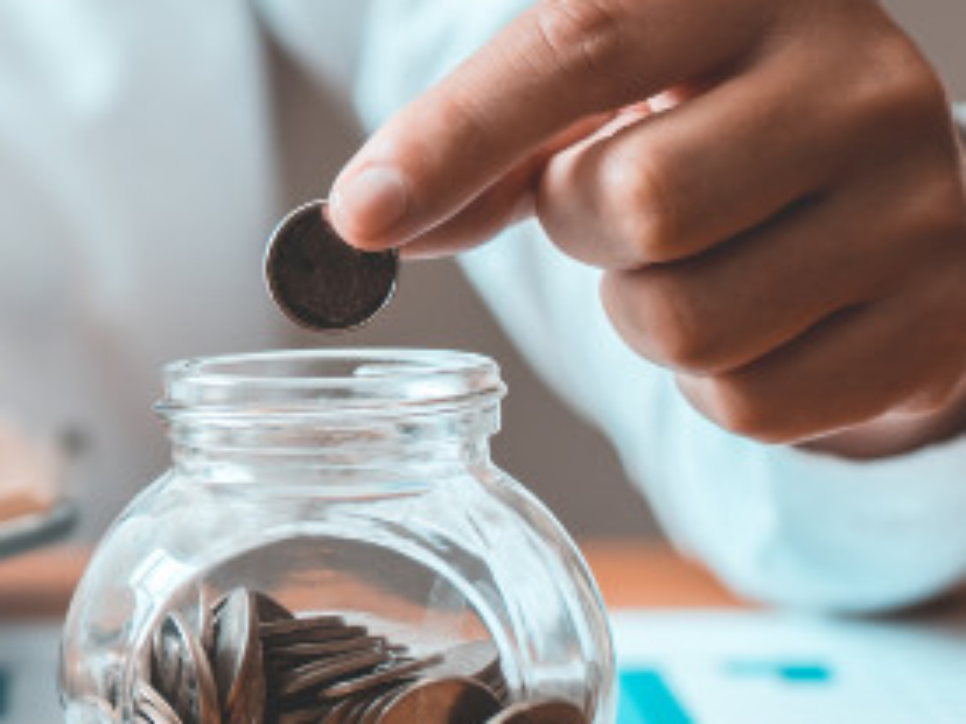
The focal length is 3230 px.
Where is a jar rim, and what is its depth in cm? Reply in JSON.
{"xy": [330, 382], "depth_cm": 50.6}
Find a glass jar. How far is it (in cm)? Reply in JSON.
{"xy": [341, 652], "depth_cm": 47.7}
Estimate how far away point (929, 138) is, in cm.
56.0
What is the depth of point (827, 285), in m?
0.552
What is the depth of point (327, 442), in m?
0.494
